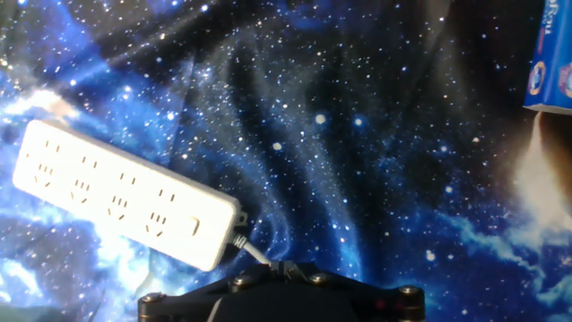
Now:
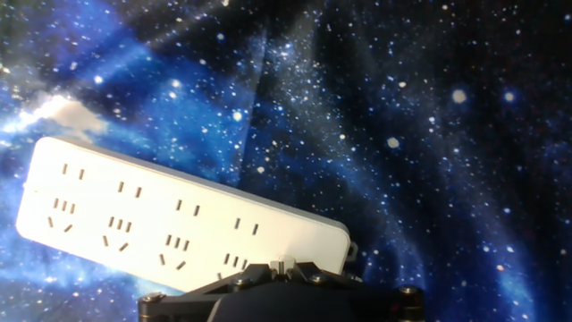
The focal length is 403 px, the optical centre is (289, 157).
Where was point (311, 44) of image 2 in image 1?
[224, 70]
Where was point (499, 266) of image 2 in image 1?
[341, 239]
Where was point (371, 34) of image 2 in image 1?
[267, 68]
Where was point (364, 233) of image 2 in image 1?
[253, 207]
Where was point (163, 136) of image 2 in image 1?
[117, 125]
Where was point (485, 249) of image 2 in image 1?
[334, 226]
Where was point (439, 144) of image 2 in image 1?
[307, 150]
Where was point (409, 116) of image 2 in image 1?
[289, 129]
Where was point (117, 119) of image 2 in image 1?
[86, 110]
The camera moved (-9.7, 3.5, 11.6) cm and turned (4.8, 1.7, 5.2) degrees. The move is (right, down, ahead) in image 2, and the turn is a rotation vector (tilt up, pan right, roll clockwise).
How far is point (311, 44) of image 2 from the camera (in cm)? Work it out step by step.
Same point in image 1: (224, 70)
Lens distortion: small
Corrected for the turn = (224, 70) rotated by (-4.8, -1.7, -5.2) degrees = (207, 111)
Parallax in x = 207 - 311 = -104 px
Pixels from centre = 207 - 289 = -82 px
Depth = (focal length * move right - pixels from centre * move ahead) / parallax = (403 * (-9.7) - (-82) * 11.6) / (-104) = (-3909.1 - (-951.2)) / (-104) = -2957.9 / (-104) = 28.4 cm
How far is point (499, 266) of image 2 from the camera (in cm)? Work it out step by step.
Same point in image 1: (341, 239)
Lens distortion: small
Corrected for the turn = (341, 239) rotated by (-4.8, -1.7, -5.2) degrees = (339, 270)
Parallax in x = 339 - 499 = -160 px
Pixels from centre = 339 - 289 = 50 px
Depth = (focal length * move right - pixels from centre * move ahead) / parallax = (403 * (-9.7) - 50 * 11.6) / (-160) = (-3909.1 - 580) / (-160) = -4489.1 / (-160) = 28.1 cm
